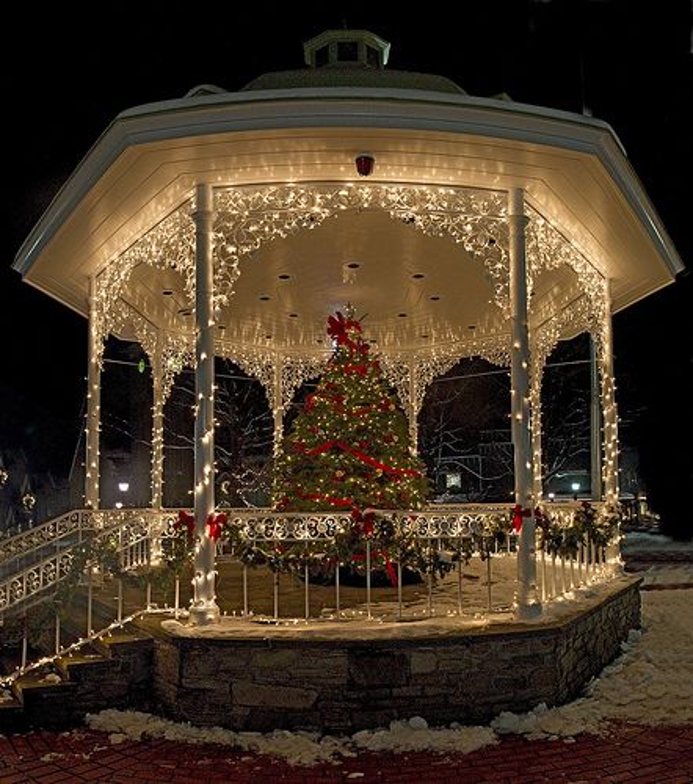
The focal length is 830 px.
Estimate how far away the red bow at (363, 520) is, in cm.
662.1
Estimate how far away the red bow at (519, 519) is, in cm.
681.6
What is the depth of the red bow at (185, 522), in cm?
674.6
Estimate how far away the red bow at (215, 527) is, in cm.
667.2
